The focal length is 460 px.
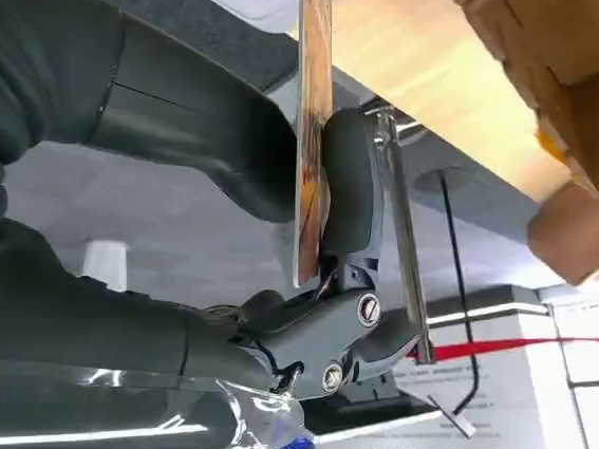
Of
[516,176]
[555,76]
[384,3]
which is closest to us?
[555,76]

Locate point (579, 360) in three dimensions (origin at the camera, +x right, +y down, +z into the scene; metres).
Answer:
(3.219, 1.570, 5.080)

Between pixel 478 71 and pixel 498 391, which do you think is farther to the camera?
pixel 498 391

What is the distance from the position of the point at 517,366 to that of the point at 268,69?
15.131 feet

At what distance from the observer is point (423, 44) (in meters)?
0.301

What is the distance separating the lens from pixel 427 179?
2.327 meters

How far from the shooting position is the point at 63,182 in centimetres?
210.8

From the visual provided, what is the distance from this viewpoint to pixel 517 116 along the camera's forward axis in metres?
0.395

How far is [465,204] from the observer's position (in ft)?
8.849

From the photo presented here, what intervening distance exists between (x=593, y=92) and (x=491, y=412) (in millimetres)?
5458

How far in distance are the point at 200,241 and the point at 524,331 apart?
384.4 centimetres

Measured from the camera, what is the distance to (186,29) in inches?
49.07

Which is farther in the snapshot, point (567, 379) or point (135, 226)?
point (567, 379)

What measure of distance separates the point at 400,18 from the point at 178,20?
109.2cm

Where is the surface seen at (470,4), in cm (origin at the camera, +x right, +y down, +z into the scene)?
(5.4, -7.0, 14.1)

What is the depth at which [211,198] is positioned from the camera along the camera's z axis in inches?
93.35

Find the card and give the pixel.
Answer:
[311, 123]

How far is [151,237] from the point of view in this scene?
286.0cm
